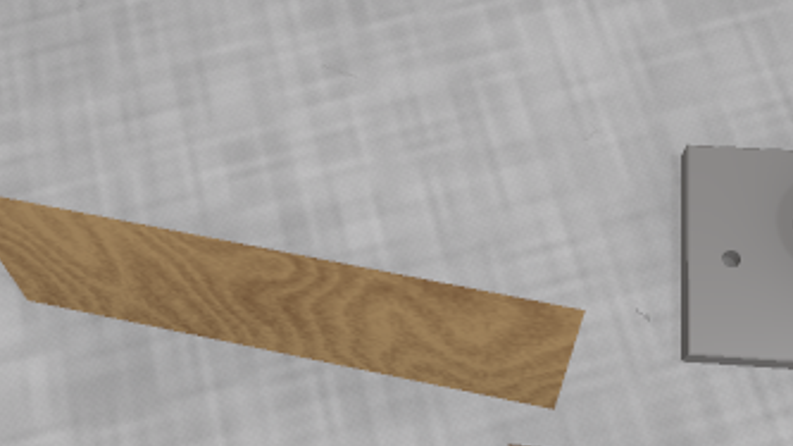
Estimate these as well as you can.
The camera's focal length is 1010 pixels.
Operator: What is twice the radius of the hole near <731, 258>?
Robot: 5 millimetres
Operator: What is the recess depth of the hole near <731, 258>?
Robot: 5 millimetres
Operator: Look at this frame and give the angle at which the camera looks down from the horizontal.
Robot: 69 deg
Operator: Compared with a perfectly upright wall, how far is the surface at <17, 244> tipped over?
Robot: 13 deg
